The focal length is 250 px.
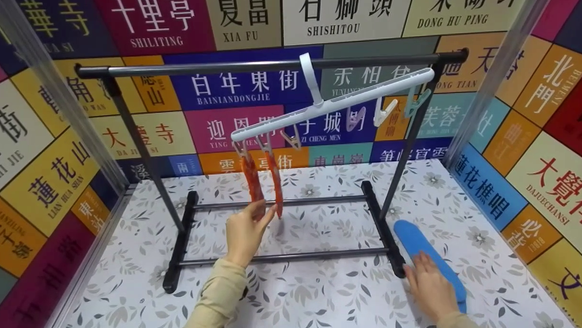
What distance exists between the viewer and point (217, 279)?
42.4cm

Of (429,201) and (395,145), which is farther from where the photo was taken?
(395,145)

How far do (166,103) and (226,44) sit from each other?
0.266 meters

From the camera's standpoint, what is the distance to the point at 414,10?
0.641 m

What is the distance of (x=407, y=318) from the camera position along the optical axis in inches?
22.27

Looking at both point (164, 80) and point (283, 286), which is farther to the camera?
point (164, 80)

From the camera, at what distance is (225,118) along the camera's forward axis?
803 millimetres

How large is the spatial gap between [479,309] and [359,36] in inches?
27.85

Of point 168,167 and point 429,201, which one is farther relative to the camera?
point 168,167

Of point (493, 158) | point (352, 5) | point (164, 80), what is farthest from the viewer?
point (493, 158)

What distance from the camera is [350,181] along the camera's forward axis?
896mm

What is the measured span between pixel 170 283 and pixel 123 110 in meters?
0.415

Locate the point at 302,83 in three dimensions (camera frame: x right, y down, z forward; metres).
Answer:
(0.032, -0.235, 0.747)

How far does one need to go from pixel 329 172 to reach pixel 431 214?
0.342m

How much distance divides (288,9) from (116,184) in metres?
0.825

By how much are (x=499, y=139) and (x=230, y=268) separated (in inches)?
33.27

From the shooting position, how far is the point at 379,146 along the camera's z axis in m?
0.933

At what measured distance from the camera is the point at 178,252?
67.3 cm

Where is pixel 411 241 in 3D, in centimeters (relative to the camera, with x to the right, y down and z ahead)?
(33.4, 21.3, 70.8)

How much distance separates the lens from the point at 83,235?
2.512 feet

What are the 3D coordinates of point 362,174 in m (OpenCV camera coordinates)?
(0.258, 0.039, 0.920)

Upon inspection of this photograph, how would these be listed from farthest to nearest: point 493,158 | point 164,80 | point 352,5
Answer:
point 493,158 → point 164,80 → point 352,5

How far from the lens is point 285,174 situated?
3.024ft
